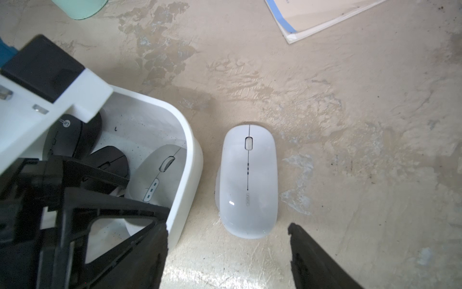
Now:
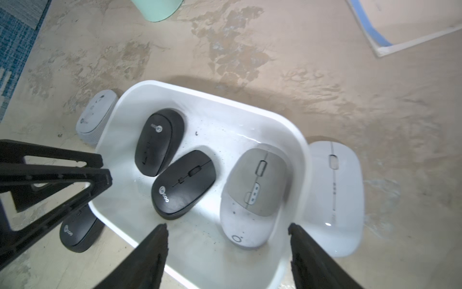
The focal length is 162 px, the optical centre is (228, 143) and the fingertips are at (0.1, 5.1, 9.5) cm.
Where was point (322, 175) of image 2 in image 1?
[239, 157]
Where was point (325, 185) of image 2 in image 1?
[241, 166]
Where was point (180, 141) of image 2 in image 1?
[98, 137]
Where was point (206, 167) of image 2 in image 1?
[116, 163]
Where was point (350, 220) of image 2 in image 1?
[263, 198]
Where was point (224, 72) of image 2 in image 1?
[152, 67]
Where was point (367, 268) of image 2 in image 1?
[288, 245]
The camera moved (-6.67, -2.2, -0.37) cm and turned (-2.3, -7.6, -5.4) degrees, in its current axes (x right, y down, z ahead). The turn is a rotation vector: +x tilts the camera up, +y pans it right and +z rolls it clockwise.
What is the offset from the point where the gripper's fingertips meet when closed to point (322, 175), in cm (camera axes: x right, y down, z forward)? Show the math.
In image 1: (239, 157)
Lens distortion: small
Without the rotation = (239, 157) rotated by (2.3, 7.6, 5.4) degrees = (260, 153)
Disparity in x = 260 - 322 = -62 px
Pixels from centre = 260 - 228 = 32 px
Depth = (focal length * move right - pixels from centre * move ahead) / disparity = (162 * (-6.67) - 32 * (-0.37)) / (-62) = (-1080.54 - (-11.84)) / (-62) = -1068.7 / (-62) = 17.2 cm
Right of the camera: about 10.0 cm
Down from the camera: about 3.2 cm
From the fingertips = (right, down, depth) - fingertips = (10.0, 3.2, 17.2) - (0.1, 5.1, 9.5) = (9.9, -1.9, 7.7) cm
Between the fingers? no
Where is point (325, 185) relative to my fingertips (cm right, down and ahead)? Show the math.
In image 1: (241, 166)
Lens distortion: small
Without the rotation = (241, 166) rotated by (2.3, 7.6, 5.4) degrees = (261, 162)
Disparity in x = 261 - 325 = -64 px
Pixels from centre = 261 - 228 = 33 px
Depth = (focal length * move right - pixels from centre * move ahead) / disparity = (162 * (-6.67) - 33 * (-0.37)) / (-64) = (-1080.54 - (-12.21)) / (-64) = -1068.33 / (-64) = 16.7 cm
Right of the camera: about 10.0 cm
Down from the camera: about 4.1 cm
From the fingertips = (right, down, depth) - fingertips = (10.0, 4.1, 16.7) - (0.1, 5.1, 9.5) = (9.9, -1.0, 7.2) cm
Between the fingers? no
